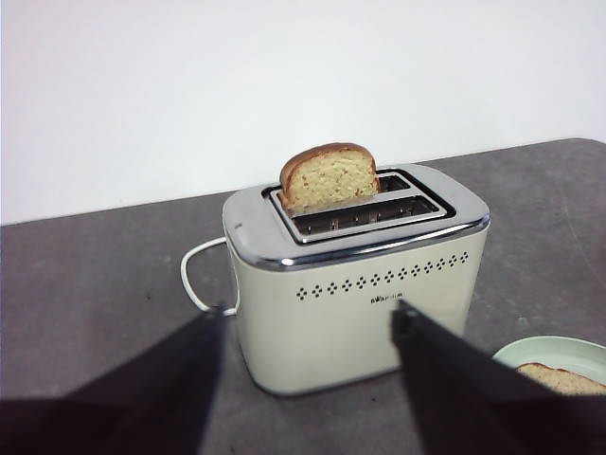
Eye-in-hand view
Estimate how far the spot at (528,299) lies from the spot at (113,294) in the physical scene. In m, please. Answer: Somewhere around 0.554 meters.
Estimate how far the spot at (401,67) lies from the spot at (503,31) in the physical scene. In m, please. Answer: Somewhere around 0.220 meters.
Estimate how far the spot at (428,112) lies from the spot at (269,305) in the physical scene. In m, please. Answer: Somewhere around 0.674 meters.
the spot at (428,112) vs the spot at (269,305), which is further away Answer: It would be the spot at (428,112).
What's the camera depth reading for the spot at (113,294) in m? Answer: It's 0.588 meters away.
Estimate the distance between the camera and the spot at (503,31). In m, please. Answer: 0.852 meters.
